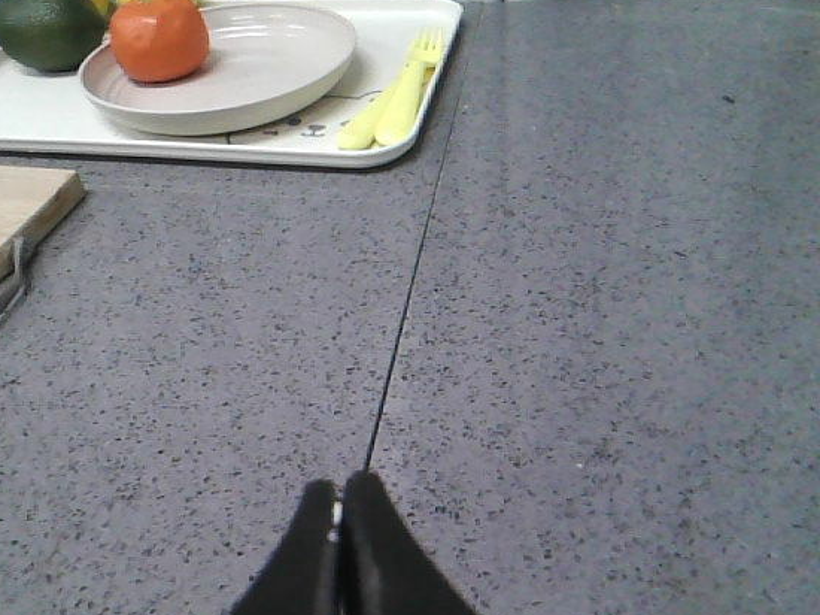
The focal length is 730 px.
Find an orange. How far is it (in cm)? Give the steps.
Pixel: (158, 29)
Edges: (113, 52), (203, 22)
Span in the image = sqrt((203 - 113)**2 + (52 - 22)**2) = 95 px
Actual span ~ 6.9 cm
Depth = focal length * actual span / span in the image = 730 * 6.9 / 95 = 53.0 cm
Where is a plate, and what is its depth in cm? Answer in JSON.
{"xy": [278, 57], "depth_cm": 58.6}
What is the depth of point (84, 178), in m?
0.469
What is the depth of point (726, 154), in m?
0.423
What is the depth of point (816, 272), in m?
0.339
